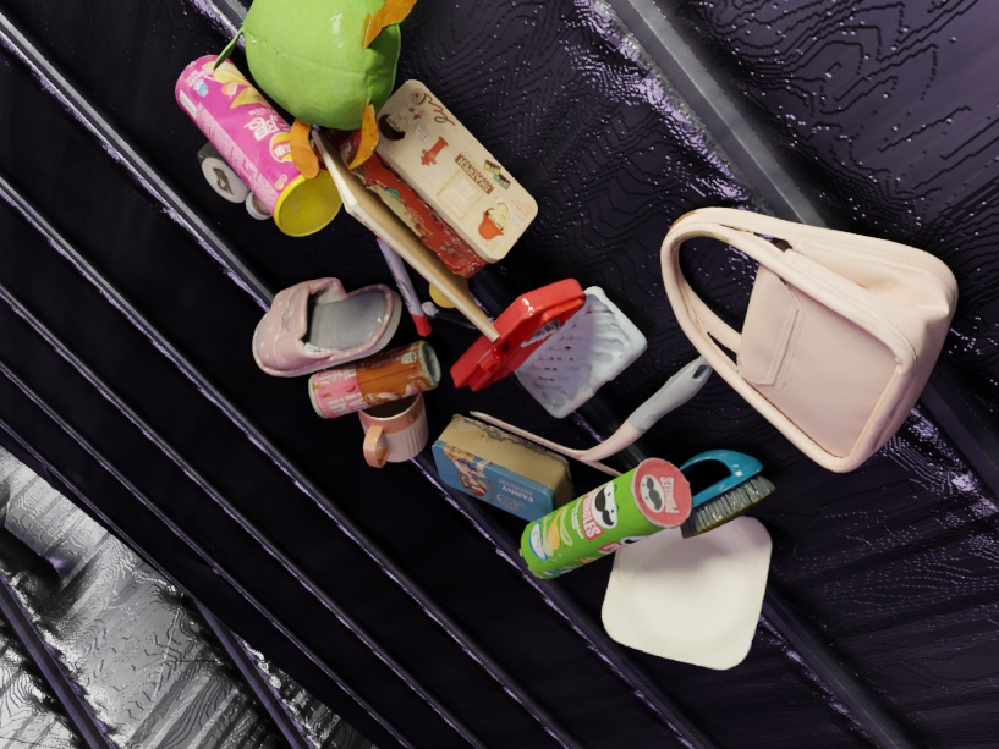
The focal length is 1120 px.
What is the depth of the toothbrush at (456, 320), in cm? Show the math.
Edges: (420, 304), (475, 329)
Real size parallel to the image plane ≈ 6.2 cm
Apparent size = √((475 − 420)² + (329 − 304)²) = 60 px
Distance = focal length × real size ÷ apparent size = 1120 × 6.2 ÷ 60 = 115.7 cm
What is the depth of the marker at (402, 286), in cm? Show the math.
Edges: (383, 239), (427, 337)
Real size parallel to the image plane ≈ 11.7 cm
Apparent size = √((427 − 383)² + (337 − 239)²) = 107 px
Distance = focal length × real size ÷ apparent size = 1120 × 11.7 ÷ 107 = 122.5 cm
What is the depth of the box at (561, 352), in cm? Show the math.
Edges: (456, 386), (573, 281)
Real size parallel to the image plane ≈ 15.6 cm
Apparent size = √((573 − 456)² + (386 − 281)²) = 157 px
Distance = focal length × real size ÷ apparent size = 1120 × 15.6 ÷ 157 = 111.3 cm
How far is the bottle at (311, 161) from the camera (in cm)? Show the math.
Edges: (251, 213), (342, 183)
Real size parallel to the image plane ≈ 9.9 cm
Apparent size = √((342 − 251)² + (213 − 183)²) = 96 px
Distance = focal length × real size ÷ apparent size = 1120 × 9.9 ÷ 96 = 115.5 cm
